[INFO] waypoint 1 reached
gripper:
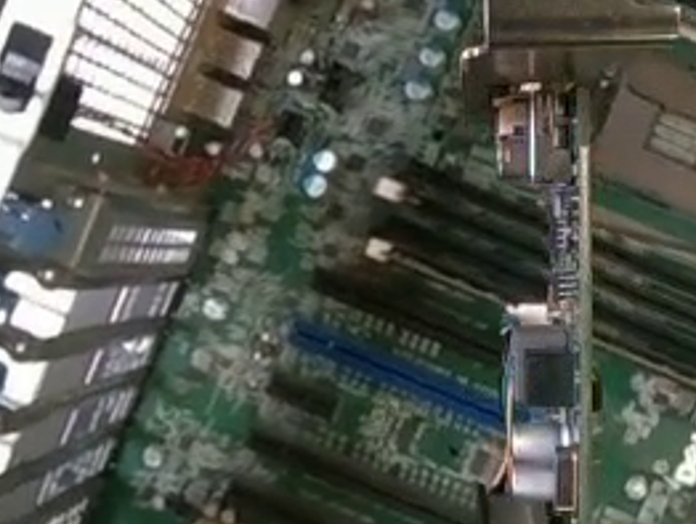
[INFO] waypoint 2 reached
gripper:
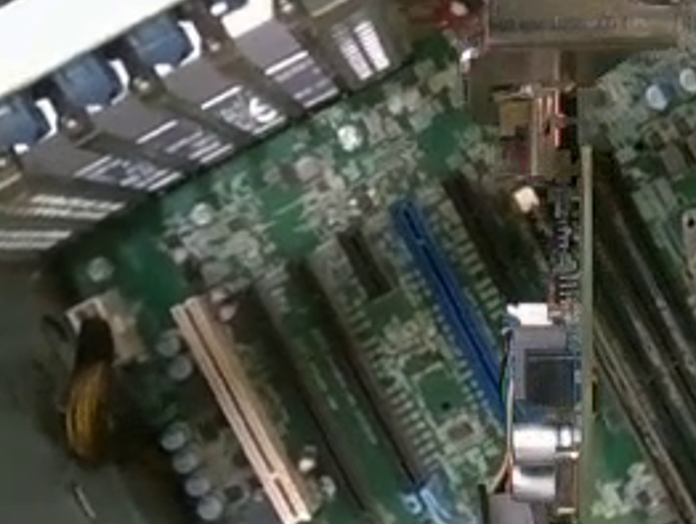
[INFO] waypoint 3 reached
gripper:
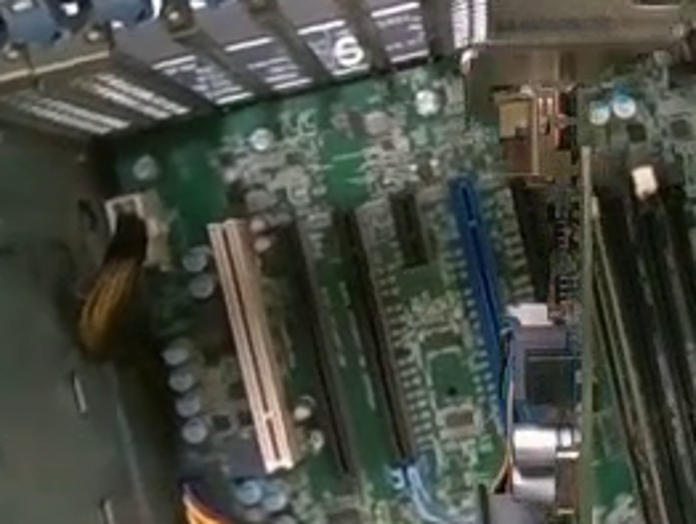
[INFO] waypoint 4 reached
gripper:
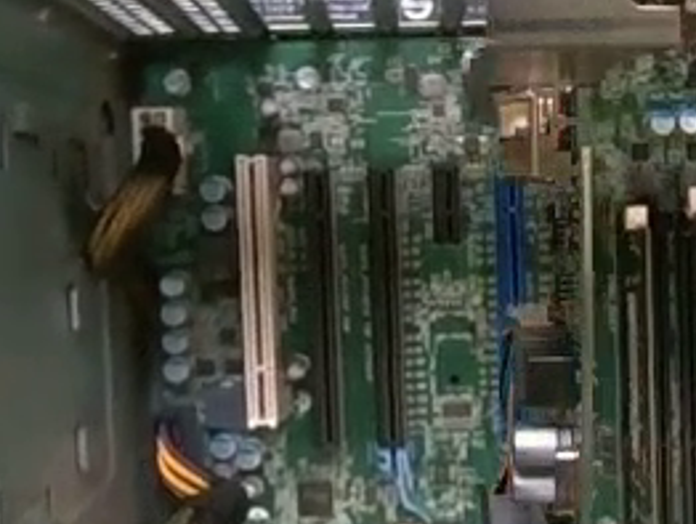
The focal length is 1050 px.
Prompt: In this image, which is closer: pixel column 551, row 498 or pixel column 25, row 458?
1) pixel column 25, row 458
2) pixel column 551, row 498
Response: 2) pixel column 551, row 498

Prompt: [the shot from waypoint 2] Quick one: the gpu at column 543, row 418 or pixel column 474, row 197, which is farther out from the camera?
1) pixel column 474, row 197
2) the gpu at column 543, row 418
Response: 1) pixel column 474, row 197

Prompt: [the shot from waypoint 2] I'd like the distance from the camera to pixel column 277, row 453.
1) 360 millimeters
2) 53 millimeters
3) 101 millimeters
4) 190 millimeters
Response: 1) 360 millimeters

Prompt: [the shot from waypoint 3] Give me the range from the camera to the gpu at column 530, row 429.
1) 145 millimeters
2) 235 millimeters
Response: 1) 145 millimeters

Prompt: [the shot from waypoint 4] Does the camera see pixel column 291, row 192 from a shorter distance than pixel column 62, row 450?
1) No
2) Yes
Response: 1) No

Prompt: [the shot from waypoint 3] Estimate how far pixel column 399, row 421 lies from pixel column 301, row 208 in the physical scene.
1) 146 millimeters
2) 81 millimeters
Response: 2) 81 millimeters

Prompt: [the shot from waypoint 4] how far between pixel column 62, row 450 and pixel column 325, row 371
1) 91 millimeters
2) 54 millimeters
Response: 1) 91 millimeters

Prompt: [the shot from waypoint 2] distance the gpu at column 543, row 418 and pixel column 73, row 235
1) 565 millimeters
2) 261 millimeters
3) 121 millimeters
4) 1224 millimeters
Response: 2) 261 millimeters

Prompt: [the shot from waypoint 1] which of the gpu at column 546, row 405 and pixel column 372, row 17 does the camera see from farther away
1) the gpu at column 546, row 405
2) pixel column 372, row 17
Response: 2) pixel column 372, row 17

